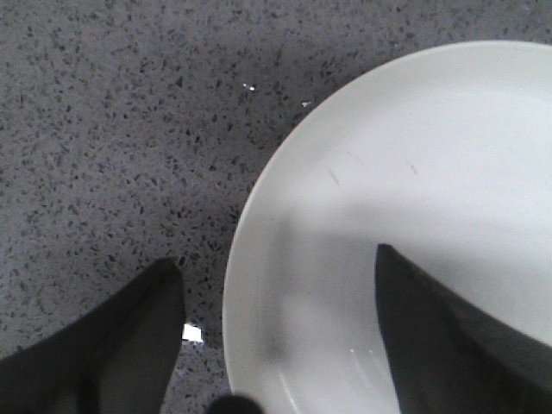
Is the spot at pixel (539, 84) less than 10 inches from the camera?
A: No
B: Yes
B
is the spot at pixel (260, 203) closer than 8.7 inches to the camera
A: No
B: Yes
B
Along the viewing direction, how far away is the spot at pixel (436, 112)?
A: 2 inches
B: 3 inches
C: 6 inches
C
